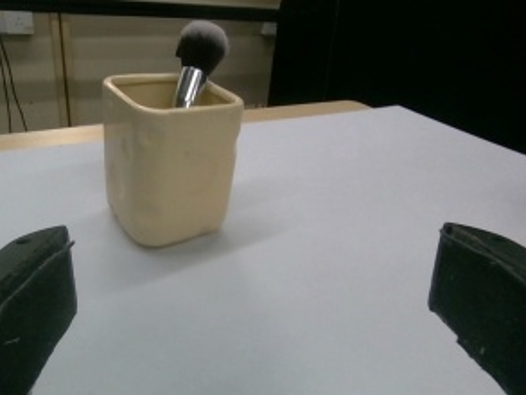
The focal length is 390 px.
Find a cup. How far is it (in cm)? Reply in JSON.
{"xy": [169, 144], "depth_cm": 24.5}
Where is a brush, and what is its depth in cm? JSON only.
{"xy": [203, 45], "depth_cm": 28.1}
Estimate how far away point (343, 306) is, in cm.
26.7
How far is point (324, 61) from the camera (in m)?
1.504
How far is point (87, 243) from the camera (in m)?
0.292
